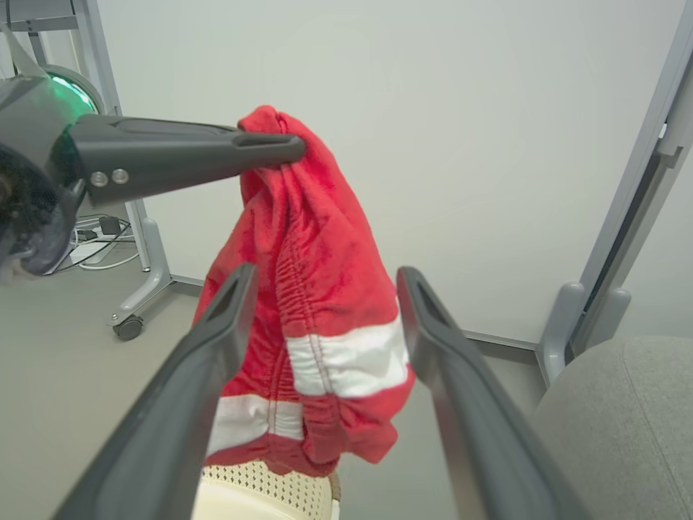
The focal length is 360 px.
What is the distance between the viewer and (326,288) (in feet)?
0.39

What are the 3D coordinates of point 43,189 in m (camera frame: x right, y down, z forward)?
(-0.083, -0.019, 0.090)

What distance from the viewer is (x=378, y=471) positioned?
0.59 m

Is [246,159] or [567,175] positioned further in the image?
[567,175]

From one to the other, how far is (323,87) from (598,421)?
598 millimetres

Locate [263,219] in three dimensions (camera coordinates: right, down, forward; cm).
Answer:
(-3.1, -1.5, 12.9)

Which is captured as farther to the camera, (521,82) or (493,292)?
(493,292)

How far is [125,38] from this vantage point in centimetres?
64.0

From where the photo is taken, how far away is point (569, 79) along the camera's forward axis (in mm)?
515

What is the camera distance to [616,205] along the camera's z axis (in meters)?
0.59

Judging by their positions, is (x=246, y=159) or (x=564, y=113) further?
(x=564, y=113)

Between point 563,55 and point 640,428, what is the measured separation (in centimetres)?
48.7

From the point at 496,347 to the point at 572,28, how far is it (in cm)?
65.1

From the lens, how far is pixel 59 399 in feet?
2.21

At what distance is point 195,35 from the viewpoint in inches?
23.96

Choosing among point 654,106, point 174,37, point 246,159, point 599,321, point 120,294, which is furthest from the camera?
point 120,294

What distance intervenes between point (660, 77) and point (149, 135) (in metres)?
0.67

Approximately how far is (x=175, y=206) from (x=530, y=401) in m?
0.89

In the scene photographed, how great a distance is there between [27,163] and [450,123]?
1.951 ft

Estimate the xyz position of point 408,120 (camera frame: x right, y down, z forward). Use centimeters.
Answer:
(10.5, -23.7, 59.7)

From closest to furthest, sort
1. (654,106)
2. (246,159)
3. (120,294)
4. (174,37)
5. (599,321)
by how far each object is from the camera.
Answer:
1. (246,159)
2. (654,106)
3. (174,37)
4. (599,321)
5. (120,294)

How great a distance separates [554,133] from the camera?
1.825 ft

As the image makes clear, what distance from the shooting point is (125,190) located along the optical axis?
10.7 cm
